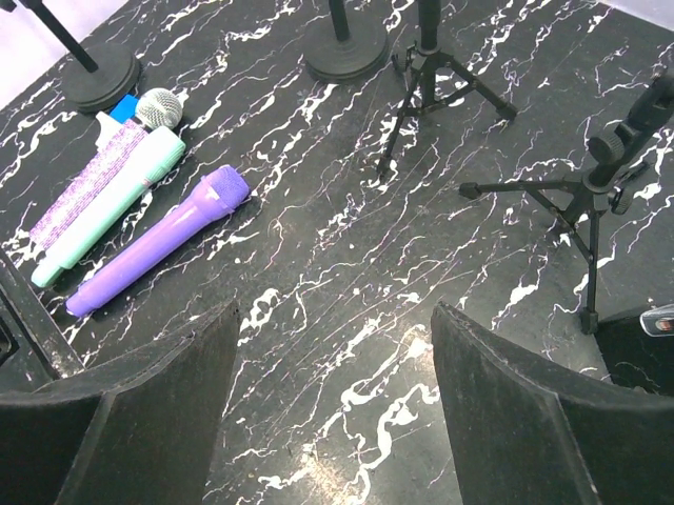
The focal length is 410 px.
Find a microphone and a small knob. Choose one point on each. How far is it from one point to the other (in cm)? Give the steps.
Microphone: at (221, 192), depth ≈ 43.7 cm
Small knob: at (607, 147), depth ≈ 25.3 cm
Difference in the image plane ≈ 29.0 cm
Depth difference = 43.7 - 25.3 = 18.4 cm
Straight-line distance = sqrt(difference in the image plane^2 + depth difference^2) = sqrt(29.0^2 + 18.4^2) = 34.3 cm
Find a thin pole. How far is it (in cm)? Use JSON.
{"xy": [90, 67], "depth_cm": 56.9}
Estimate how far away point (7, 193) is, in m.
0.553
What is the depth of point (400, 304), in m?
0.402
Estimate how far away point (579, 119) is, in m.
0.433
